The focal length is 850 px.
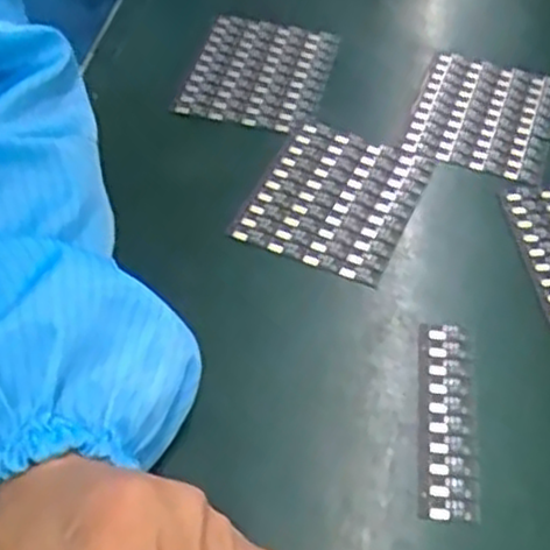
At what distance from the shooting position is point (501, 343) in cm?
40.9

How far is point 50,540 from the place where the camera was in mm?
271

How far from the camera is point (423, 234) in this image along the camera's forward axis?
45.3 centimetres

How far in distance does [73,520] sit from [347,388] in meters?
0.165

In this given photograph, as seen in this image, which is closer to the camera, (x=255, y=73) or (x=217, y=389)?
(x=217, y=389)

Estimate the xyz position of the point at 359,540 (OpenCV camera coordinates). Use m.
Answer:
(0.035, 0.110, 0.348)

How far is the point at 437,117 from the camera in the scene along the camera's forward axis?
1.690ft

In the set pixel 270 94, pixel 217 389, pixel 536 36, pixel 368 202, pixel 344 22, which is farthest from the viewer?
pixel 536 36

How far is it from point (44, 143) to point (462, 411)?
21.9cm

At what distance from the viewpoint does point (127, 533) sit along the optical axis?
0.252m

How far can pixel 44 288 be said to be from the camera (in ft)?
1.089

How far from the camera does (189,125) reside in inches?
20.02

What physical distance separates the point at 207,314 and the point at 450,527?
0.512 ft

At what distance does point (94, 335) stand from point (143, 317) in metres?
0.023

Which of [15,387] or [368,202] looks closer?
[15,387]

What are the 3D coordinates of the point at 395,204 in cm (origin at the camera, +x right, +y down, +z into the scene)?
(6.7, -3.9, 46.8)

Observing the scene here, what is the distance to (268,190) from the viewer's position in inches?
18.56

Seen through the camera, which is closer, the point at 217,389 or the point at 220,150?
the point at 217,389

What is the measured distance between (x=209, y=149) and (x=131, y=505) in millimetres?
276

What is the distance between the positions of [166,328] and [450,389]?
134mm

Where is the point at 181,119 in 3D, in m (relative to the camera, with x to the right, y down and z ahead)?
(-0.055, -0.092, 0.511)

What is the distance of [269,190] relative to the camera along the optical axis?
472 mm

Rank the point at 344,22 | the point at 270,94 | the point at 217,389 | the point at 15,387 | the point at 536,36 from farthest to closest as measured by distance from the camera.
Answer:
the point at 536,36 → the point at 344,22 → the point at 270,94 → the point at 217,389 → the point at 15,387
